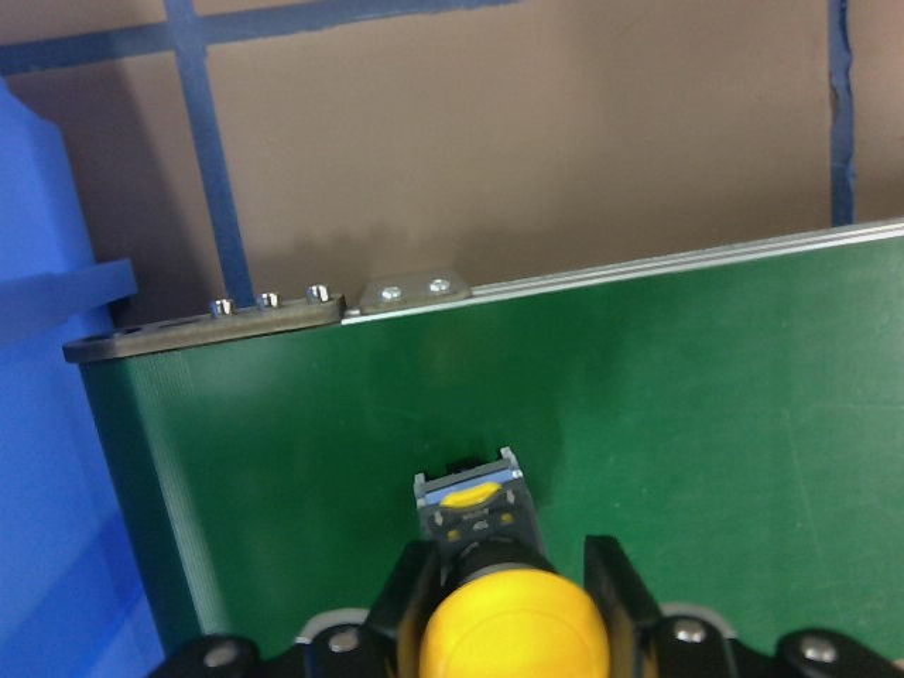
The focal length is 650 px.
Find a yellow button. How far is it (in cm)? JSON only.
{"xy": [516, 622], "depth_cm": 12.3}
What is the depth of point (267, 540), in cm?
20.0
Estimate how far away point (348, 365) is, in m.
0.191
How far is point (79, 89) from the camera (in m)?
0.234
